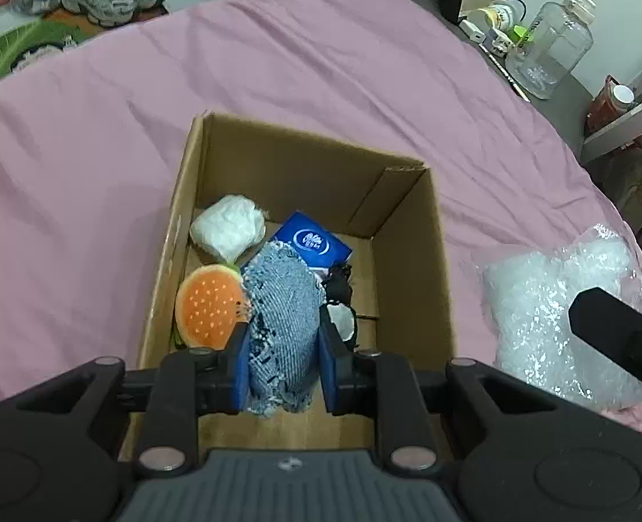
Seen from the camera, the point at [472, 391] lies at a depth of 8.4 centimeters.
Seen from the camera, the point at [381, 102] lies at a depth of 42.7 centimeters.
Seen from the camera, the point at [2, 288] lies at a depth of 21.9 centimeters.
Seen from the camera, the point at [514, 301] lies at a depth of 35.9 centimeters.
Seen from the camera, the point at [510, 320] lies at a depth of 34.9 centimeters.
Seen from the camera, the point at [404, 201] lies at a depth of 29.1 centimeters.
